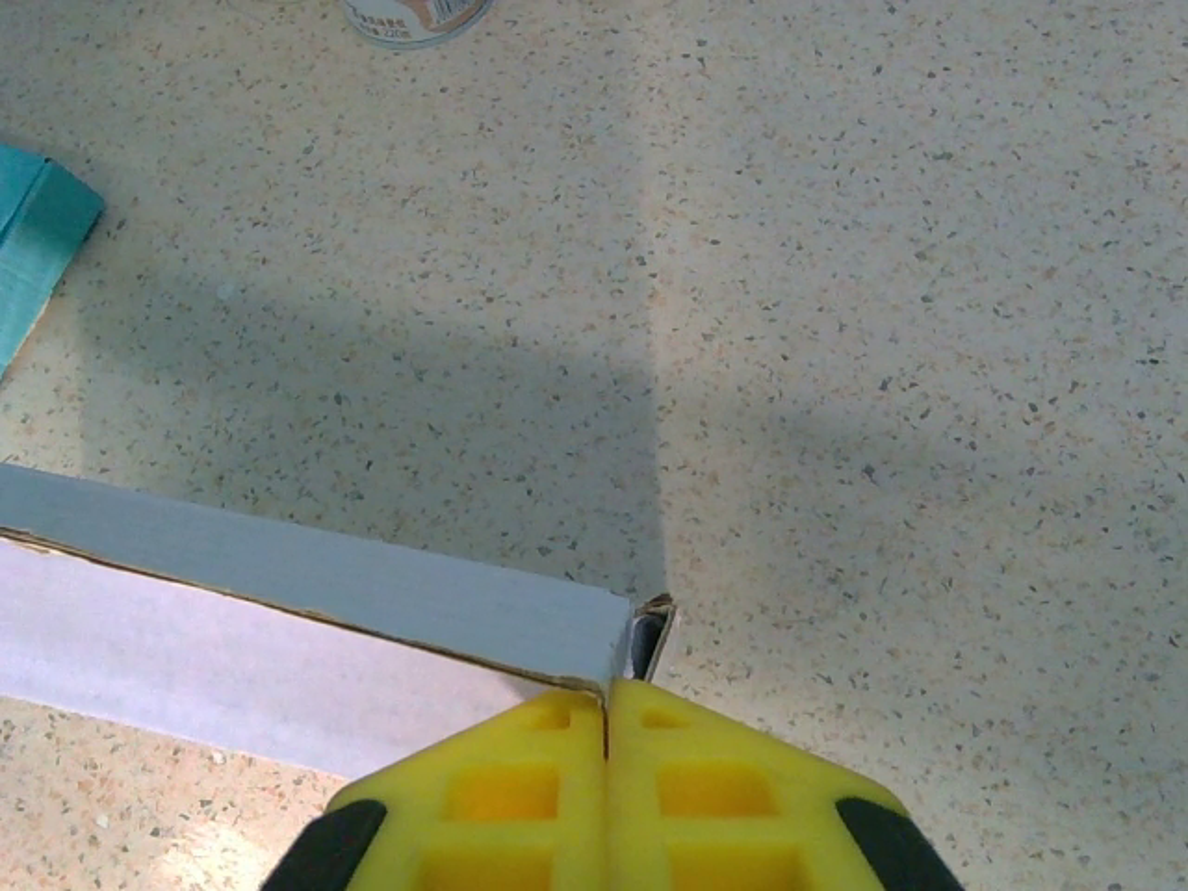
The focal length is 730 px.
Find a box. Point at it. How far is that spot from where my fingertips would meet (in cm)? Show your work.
Where the fingertips would meet: pixel (607, 722), depth ~ 9.3 cm
Box: pixel (270, 639), depth ~ 10.1 cm
Forward = object depth - fingertip depth = 10.1 - 9.3 = 0.8 cm
Right of the fingertips ~ -4.7 cm
Down from the fingertips ~ -0.9 cm
Straight-line distance = sqrt(forward**2 + right**2 + down**2) = sqrt(0.8**2 + (-4.7)**2 + (-0.9)**2) = 4.9 cm
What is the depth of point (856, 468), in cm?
24.0
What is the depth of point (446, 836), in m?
0.059
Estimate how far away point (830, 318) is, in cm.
25.7
